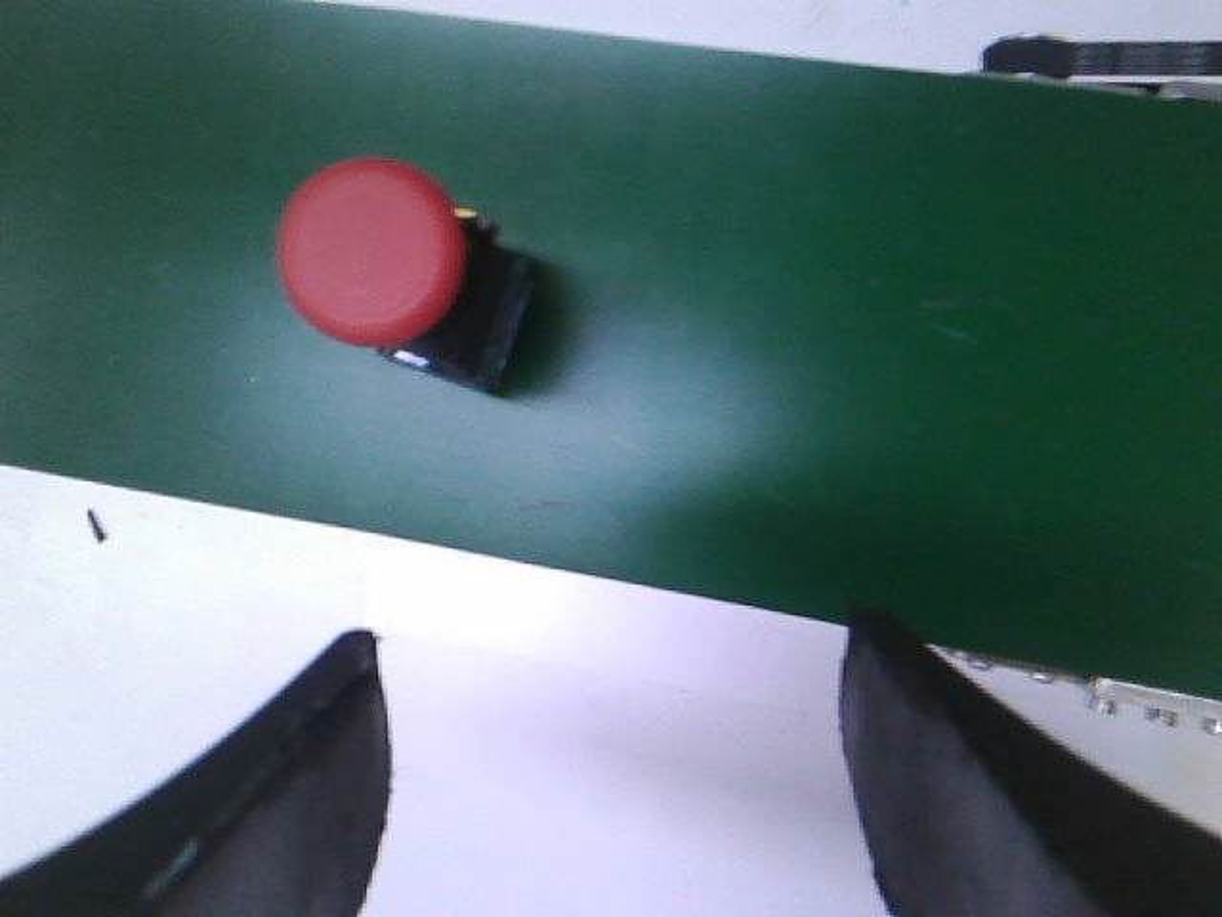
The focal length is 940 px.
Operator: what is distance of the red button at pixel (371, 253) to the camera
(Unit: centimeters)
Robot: 15.6cm
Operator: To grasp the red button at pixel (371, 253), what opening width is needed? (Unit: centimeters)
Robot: 3.2cm
